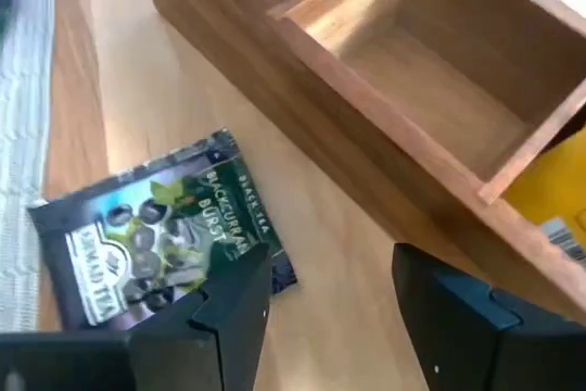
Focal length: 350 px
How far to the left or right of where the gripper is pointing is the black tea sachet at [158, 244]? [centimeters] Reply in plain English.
The lateral move that lines the hand up with the black tea sachet at [158, 244] is 6.2cm to the left.
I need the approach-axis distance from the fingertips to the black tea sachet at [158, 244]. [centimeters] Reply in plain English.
To be level with the black tea sachet at [158, 244], the gripper must still advance 1.4cm.
